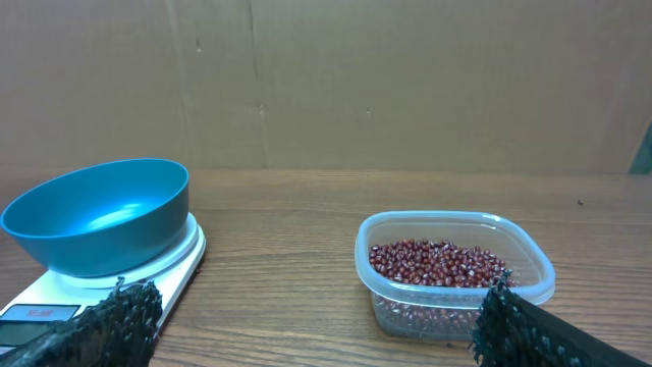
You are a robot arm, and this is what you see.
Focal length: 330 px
In image coordinates, the blue bowl at x=75, y=222 lies on the following side of the gripper: left.
Vertical direction of the blue bowl at x=75, y=222 from the scale at x=57, y=297 in the frame: up
To avoid the scale at x=57, y=297, the gripper should sidestep right.
